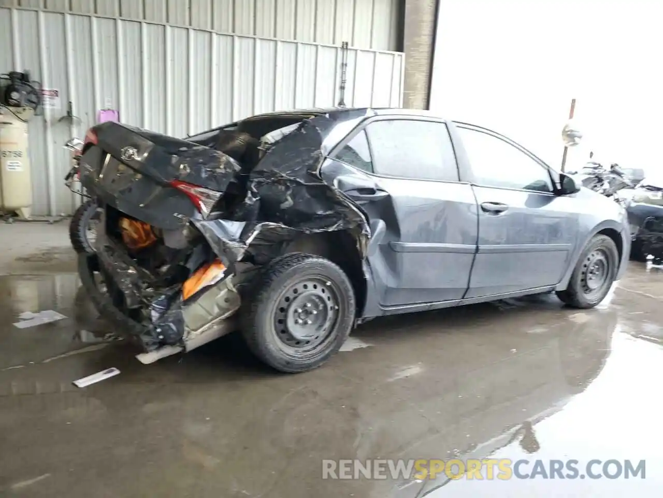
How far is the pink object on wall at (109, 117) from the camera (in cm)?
756.6
